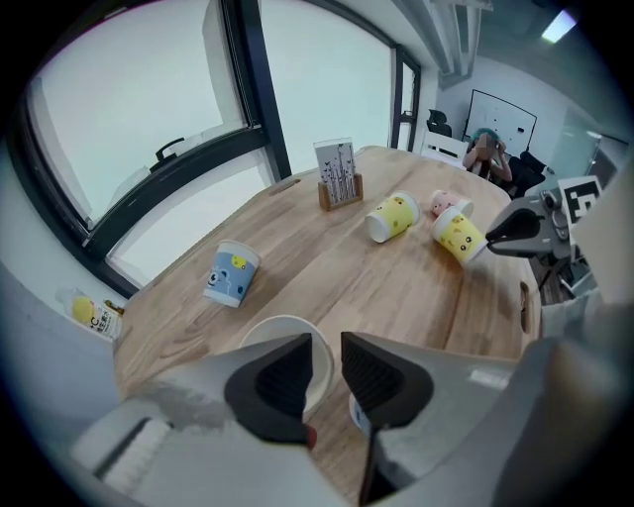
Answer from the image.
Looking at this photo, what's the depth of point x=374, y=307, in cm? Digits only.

19.0

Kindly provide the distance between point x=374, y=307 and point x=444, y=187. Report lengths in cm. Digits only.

47.9

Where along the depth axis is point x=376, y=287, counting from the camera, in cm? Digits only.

20.7

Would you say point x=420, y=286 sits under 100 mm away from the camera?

No

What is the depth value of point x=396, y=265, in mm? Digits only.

225

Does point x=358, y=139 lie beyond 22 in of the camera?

Yes

